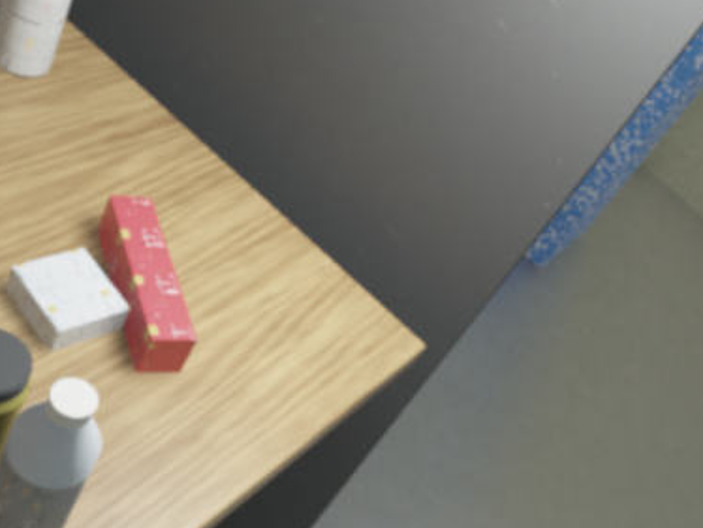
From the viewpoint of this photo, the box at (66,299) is 0.82 meters away.
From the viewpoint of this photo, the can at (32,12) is 1.00 meters away.
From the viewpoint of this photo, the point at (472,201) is 1.05 meters away.
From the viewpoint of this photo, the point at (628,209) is 2.85 meters away.
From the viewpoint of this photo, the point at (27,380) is 0.65 meters away.
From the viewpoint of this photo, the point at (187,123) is 1.24 meters away.
